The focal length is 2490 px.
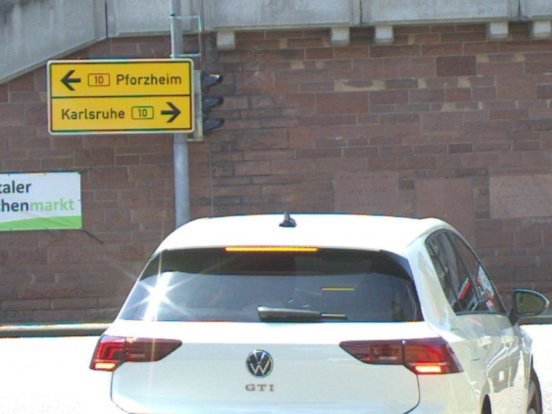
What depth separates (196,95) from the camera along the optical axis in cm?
3445

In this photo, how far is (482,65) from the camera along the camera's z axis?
35204 mm

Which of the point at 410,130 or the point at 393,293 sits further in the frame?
the point at 410,130

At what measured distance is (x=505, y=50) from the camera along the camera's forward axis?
35.2 metres

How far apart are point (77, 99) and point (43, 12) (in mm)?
1483

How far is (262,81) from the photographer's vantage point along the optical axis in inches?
1384

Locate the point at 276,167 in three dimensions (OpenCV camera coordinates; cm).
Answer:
(1, -54, 3500)

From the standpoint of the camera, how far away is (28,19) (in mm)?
34924

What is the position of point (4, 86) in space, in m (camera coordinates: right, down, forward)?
(-3.81, -1.69, 35.04)

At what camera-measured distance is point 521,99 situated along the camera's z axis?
35.1 meters

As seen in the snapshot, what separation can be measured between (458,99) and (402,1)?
5.44ft

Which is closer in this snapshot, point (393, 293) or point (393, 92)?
point (393, 293)

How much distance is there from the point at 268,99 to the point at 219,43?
1.09 metres

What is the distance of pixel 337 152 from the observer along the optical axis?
35041 mm

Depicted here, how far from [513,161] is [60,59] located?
6520 millimetres

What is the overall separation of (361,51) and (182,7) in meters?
2.62

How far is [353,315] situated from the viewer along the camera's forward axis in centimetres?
999

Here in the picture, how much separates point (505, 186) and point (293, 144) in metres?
3.05

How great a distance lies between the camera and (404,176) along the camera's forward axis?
35.1 meters

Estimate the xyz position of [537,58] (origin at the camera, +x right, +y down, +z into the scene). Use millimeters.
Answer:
(3681, -2075, 35147)
